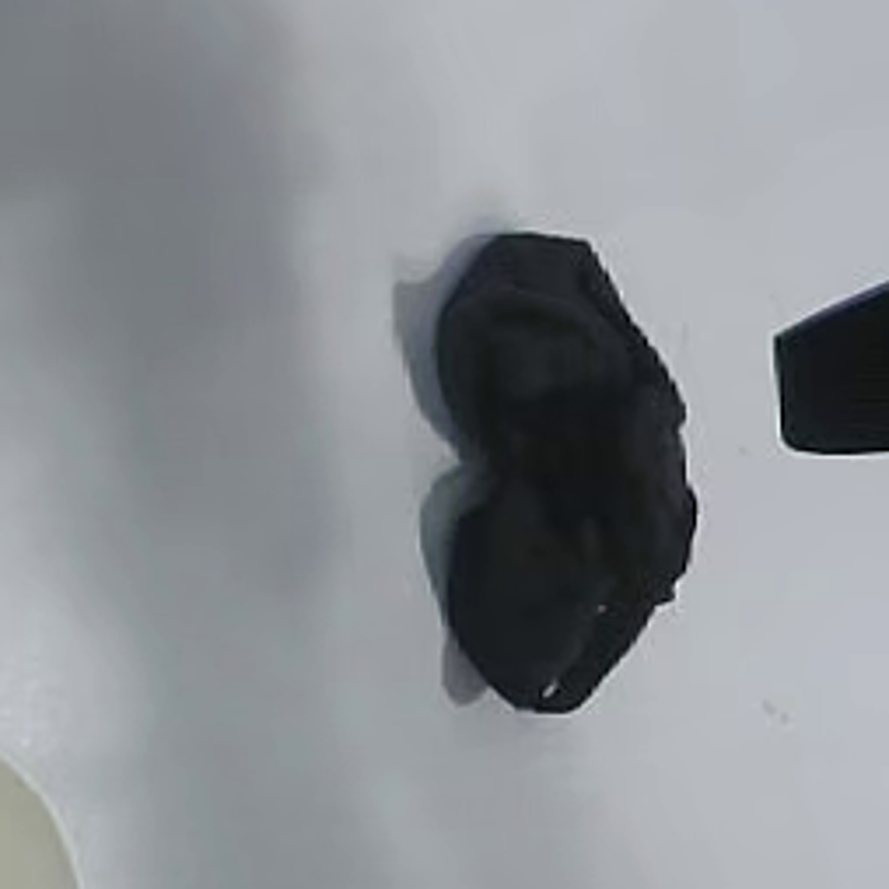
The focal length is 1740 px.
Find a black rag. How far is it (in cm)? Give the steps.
Position in the image: (561, 397)
Endpoints: (560, 241), (575, 710)
Size in pixels = √((575 - 560)² + (710 - 241)²) = 469 px
Actual size ≈ 11.7 cm
Distance = focal length × actual size / size in pixels = 1740 × 11.7 / 469 = 43.4 cm
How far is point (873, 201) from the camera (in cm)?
57.9
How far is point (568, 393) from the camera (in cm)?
42.5
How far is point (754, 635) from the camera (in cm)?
53.6
